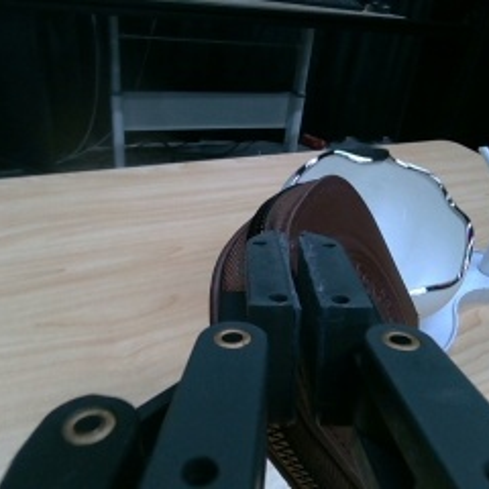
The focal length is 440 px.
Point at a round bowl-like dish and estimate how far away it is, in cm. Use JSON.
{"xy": [428, 231], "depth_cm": 32.7}
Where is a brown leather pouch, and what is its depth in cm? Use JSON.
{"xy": [322, 461], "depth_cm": 9.3}
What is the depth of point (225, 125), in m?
1.86
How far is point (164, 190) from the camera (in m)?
0.48
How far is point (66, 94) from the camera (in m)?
1.64
